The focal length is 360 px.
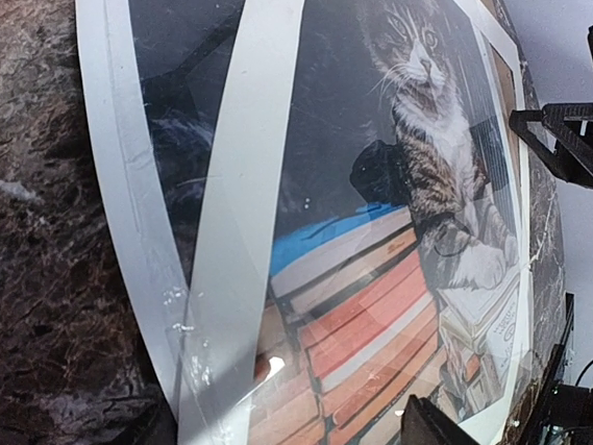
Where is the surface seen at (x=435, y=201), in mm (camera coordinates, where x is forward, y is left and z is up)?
(179, -73, 11)

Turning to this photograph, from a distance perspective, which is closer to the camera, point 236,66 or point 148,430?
point 148,430

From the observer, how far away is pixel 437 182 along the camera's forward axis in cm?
18.2

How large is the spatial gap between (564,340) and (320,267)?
590 millimetres

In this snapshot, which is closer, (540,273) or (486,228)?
(486,228)

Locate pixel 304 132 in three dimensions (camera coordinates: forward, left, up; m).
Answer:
(0.125, -0.003, 0.032)

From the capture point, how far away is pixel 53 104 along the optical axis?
0.077 metres

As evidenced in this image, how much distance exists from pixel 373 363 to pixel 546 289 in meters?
0.350

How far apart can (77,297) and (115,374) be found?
24mm

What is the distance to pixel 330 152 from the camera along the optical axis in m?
0.133

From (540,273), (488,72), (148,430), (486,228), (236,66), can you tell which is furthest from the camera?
(540,273)

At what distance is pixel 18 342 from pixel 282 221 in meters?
0.089

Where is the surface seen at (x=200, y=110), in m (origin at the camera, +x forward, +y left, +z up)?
(0.101, 0.028, 0.033)

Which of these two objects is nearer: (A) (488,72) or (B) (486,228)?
(B) (486,228)

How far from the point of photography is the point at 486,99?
241mm

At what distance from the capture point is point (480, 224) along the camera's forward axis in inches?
8.54

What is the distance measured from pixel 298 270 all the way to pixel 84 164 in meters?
0.076

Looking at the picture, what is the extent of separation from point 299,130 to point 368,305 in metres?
0.075

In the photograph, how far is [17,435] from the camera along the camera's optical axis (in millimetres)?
64

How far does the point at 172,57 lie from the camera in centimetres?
9.6

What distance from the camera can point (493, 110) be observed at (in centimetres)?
24.9

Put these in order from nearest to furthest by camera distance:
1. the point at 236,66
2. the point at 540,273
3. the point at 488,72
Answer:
1. the point at 236,66
2. the point at 488,72
3. the point at 540,273

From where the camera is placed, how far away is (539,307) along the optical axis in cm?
33.7
